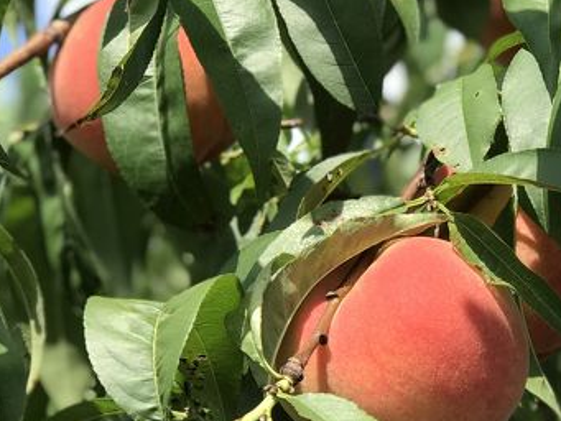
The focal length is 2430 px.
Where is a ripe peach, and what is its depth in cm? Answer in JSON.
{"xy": [415, 347], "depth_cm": 75.9}
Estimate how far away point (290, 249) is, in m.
0.756
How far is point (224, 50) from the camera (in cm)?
78.6
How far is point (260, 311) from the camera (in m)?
0.776
